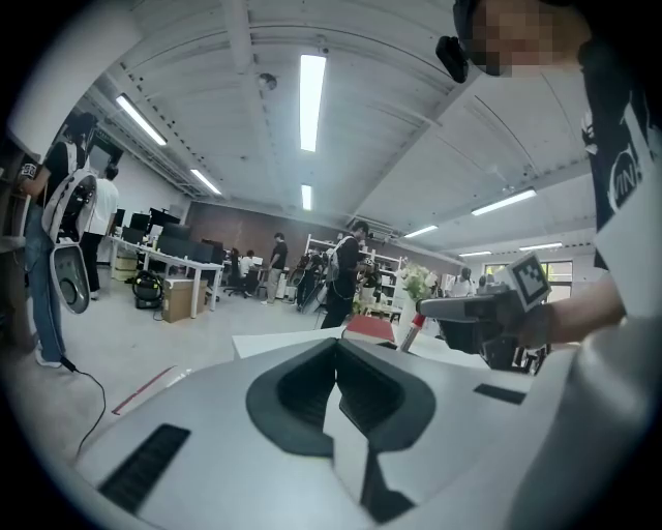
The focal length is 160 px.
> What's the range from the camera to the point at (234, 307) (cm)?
258.1 cm.
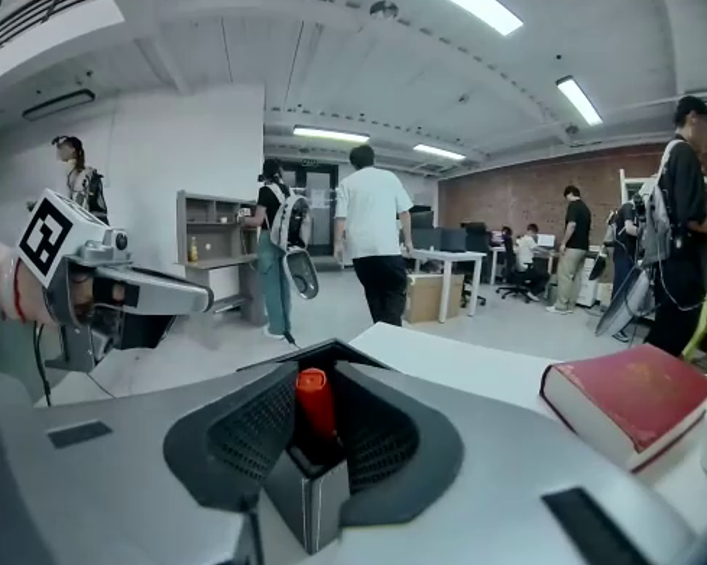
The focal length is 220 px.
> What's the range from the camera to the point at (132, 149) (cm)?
144.9 cm.
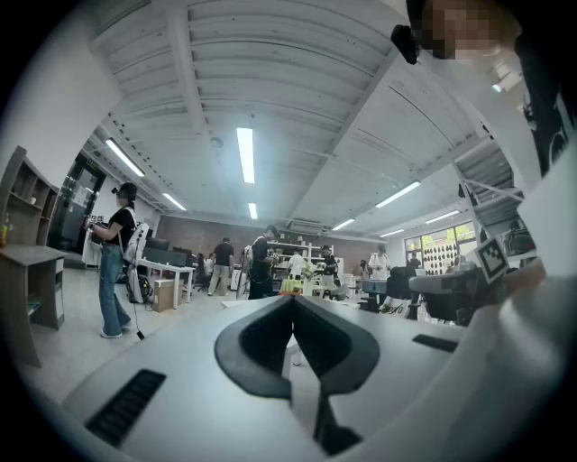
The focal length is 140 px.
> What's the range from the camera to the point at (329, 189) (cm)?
321.2 cm.
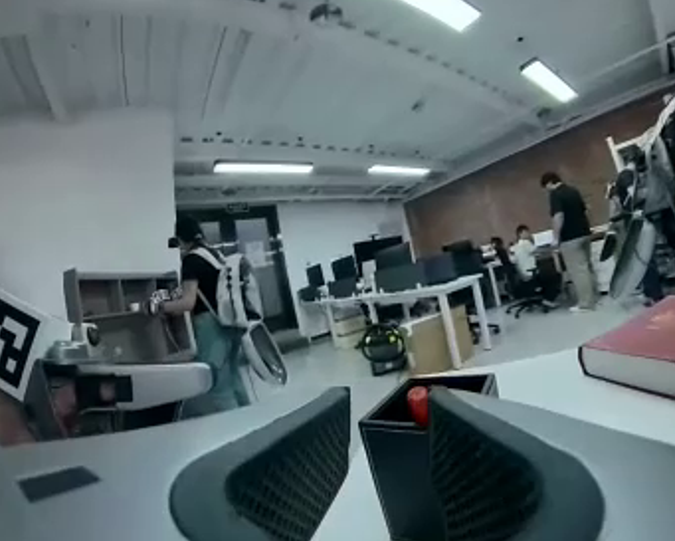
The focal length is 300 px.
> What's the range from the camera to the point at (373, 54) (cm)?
204.7 cm.
